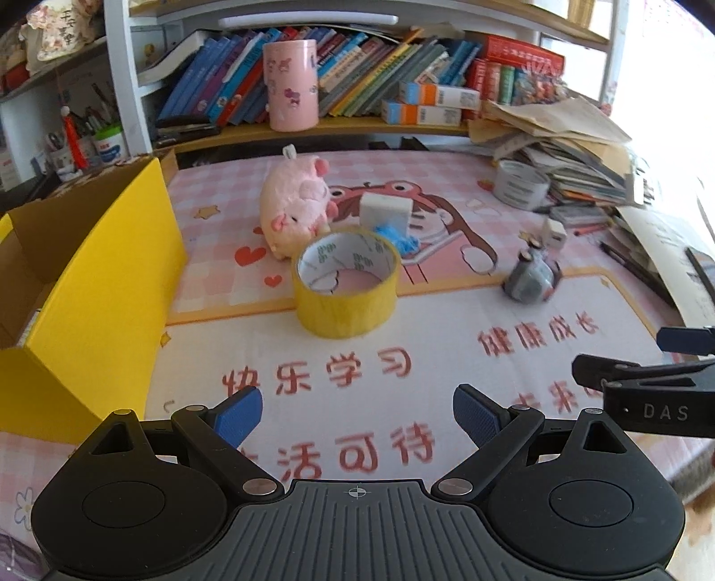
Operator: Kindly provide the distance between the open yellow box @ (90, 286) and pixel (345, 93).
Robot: 545mm
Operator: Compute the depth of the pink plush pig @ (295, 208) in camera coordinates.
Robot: 282mm
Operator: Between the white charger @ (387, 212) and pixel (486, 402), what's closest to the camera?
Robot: pixel (486, 402)
